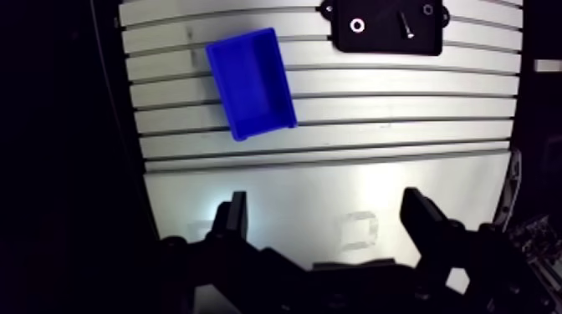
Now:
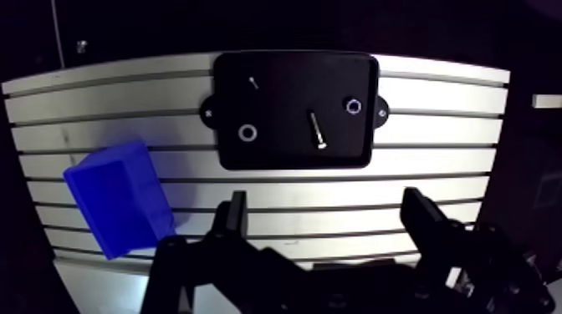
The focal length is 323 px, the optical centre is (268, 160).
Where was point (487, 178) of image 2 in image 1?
[517, 78]
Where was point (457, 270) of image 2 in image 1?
[506, 161]
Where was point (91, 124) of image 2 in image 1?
[217, 21]
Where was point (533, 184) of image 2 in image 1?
[541, 145]
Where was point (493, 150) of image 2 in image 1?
[519, 56]
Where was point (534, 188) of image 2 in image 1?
[542, 148]
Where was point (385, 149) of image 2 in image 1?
[448, 45]
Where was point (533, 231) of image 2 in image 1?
[544, 192]
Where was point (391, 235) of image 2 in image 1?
[459, 122]
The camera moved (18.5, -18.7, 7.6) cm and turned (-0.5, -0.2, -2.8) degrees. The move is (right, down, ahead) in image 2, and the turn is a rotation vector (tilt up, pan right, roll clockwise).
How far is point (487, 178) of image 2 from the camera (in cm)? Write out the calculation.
In image 1: (517, 78)
Lens distortion: too large to triangulate
Estimated depth ≈ 44.6 cm
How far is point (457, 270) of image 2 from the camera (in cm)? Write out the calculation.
In image 1: (506, 161)
Lens distortion: too large to triangulate
Estimated depth ≈ 51.4 cm
